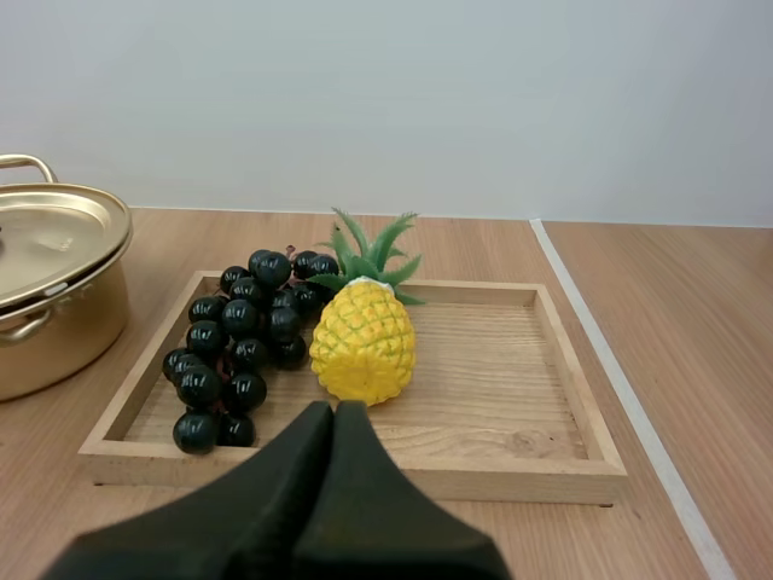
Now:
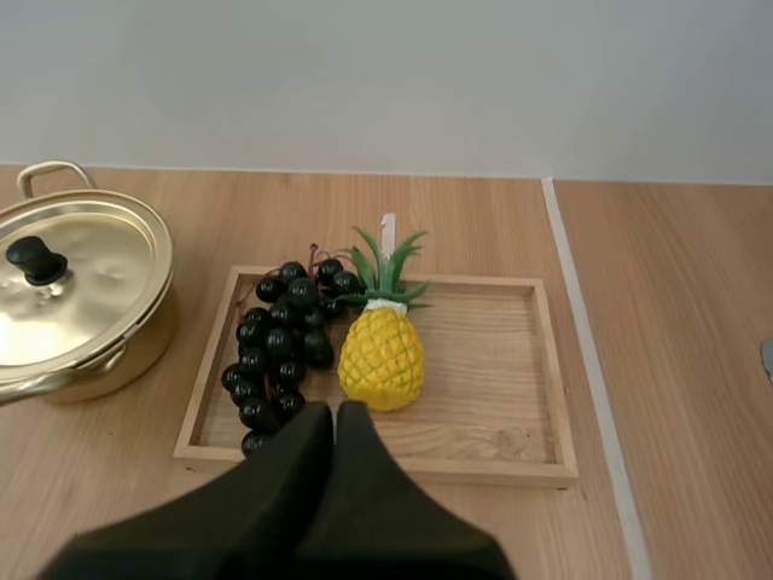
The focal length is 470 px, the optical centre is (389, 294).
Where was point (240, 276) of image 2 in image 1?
[205, 279]
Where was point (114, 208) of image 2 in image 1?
[70, 199]
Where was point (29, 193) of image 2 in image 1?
out of view
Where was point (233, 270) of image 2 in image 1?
[197, 274]
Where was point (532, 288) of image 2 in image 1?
[534, 292]
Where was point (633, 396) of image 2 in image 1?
[671, 403]
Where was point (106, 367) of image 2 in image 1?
[16, 336]
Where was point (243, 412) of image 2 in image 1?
[181, 385]
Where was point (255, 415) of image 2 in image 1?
[198, 386]
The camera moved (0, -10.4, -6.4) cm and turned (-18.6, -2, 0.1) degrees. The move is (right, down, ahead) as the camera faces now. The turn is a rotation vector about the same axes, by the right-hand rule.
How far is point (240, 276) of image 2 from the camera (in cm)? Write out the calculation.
Same point in image 1: (205, 279)
Lens distortion: small
With the camera's turn undone = (205, 279) rotated by (18.6, 2, -0.1) degrees = (212, 121)
Shift in y = 121 - 276 = -155 px
Pixels from centre = 121 - 294 = -173 px
Depth = (focal length * move down - pixels from centre * move ahead) / shift = (470 * (-10.4) - (-173) * (-6.4)) / (-155) = (-4888 - 1107.2) / (-155) = -5995.2 / (-155) = 38.7 cm
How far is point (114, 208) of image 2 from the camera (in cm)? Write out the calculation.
Same point in image 1: (70, 199)
Lens distortion: small
With the camera's turn undone = (70, 199) rotated by (18.6, 2, -0.1) degrees = (54, 28)
Shift in y = 28 - 208 = -180 px
Pixels from centre = 28 - 294 = -266 px
Depth = (focal length * move down - pixels from centre * move ahead) / shift = (470 * (-10.4) - (-266) * (-6.4)) / (-180) = (-4888 - 1702.4) / (-180) = -6590.4 / (-180) = 36.6 cm
